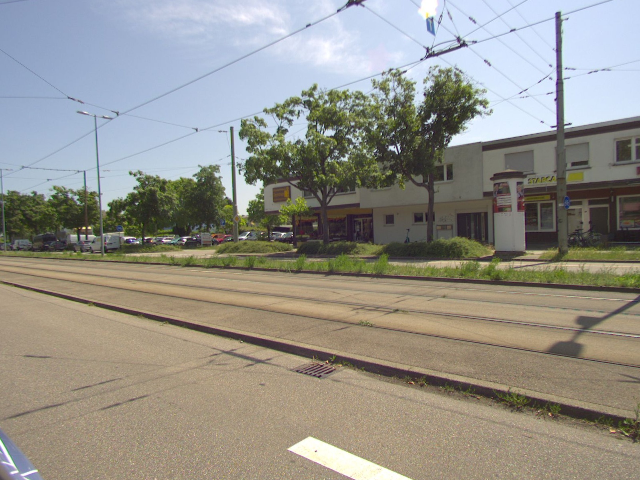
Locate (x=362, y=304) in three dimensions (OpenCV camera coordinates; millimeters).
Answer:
(868, 1296, 8325)

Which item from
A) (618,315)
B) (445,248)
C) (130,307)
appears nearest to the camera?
(618,315)

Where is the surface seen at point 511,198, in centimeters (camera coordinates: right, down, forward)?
(933, -199, 1965)

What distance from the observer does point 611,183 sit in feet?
74.5

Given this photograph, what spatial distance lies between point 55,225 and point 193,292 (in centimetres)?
6751

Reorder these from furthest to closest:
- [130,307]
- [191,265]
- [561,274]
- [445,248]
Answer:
[445,248] > [191,265] > [561,274] > [130,307]

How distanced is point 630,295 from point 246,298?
813cm

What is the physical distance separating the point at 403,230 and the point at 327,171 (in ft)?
28.4

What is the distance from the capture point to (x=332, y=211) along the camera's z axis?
38.2 m

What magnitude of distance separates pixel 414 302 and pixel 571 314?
2.69 meters

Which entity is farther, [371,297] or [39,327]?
[371,297]

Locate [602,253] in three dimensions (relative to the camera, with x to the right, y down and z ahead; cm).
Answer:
(1256, 60, 1796)

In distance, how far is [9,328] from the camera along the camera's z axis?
717 cm

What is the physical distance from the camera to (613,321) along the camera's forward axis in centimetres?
597

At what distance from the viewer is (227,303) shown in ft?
29.2

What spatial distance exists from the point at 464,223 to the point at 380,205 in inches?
257

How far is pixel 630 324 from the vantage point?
5.93 m

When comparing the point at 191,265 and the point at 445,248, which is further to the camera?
the point at 445,248

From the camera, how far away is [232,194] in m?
34.0

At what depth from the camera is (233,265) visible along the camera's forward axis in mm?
17280

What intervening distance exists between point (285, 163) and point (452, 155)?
11.9 metres

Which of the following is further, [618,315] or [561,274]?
[561,274]

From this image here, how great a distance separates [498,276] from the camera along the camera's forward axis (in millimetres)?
10247
